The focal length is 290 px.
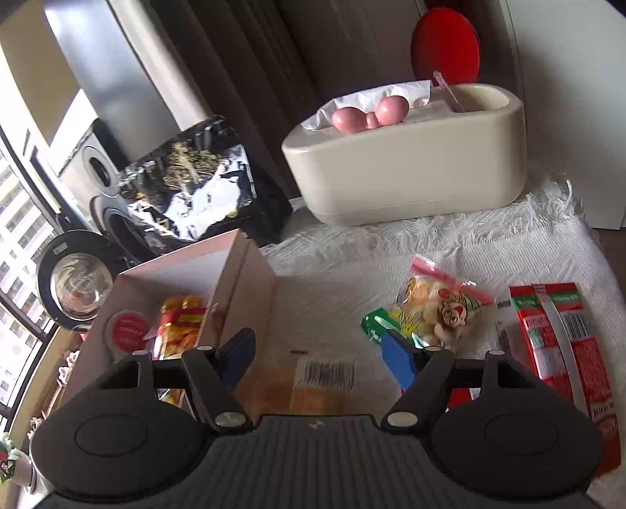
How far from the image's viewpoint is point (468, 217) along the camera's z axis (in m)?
0.248

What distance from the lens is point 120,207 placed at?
780mm

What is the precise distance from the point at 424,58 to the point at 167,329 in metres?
0.614

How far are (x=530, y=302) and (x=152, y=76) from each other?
535 millimetres

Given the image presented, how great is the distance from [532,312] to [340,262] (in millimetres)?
175

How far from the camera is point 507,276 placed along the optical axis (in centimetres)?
19.1

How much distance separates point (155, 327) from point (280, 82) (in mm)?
486

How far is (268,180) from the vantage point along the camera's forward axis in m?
0.326

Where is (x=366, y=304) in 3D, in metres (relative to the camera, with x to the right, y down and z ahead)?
(0.040, 0.032, 0.230)

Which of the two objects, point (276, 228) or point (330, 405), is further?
point (276, 228)

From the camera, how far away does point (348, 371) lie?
7.55 inches

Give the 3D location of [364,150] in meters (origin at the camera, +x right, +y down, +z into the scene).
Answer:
(0.040, -0.096, 0.230)

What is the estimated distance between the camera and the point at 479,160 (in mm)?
207

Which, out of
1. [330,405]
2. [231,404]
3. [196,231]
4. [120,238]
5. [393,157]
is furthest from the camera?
[120,238]

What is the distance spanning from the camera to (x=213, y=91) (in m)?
0.351

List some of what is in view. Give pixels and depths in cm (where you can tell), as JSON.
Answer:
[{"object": "cartoon snack bag", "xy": [438, 313], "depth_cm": 17.7}, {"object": "window", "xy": [15, 219]}, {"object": "red packet", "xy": [563, 352]}, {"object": "washing machine", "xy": [98, 172], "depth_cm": 66.9}, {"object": "wrapped bun", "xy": [313, 385]}, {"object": "cream tissue holder", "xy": [411, 164], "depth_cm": 22.9}]

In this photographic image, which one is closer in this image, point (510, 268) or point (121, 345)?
point (510, 268)

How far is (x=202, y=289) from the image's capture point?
0.306 metres
